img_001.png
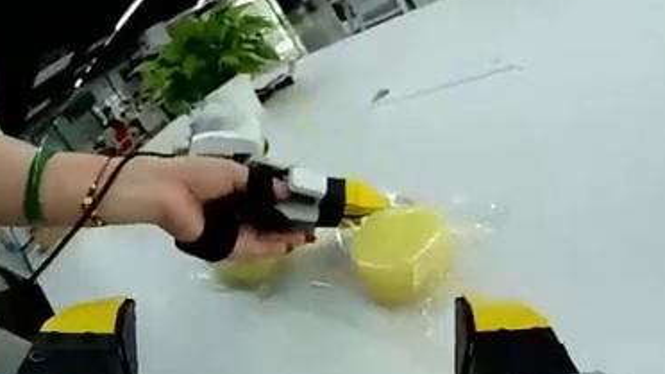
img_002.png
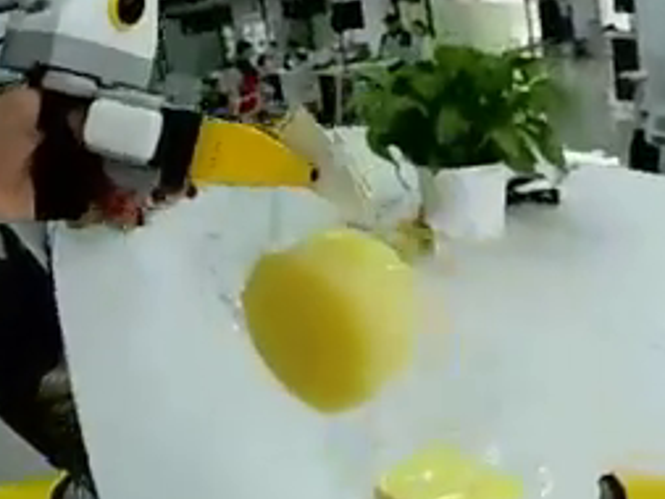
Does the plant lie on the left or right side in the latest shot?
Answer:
right
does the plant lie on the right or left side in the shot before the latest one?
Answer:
left
